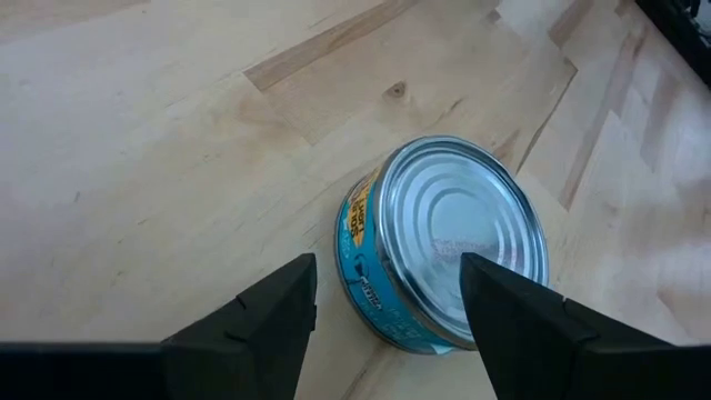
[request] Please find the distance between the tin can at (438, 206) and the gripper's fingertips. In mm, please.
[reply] 34
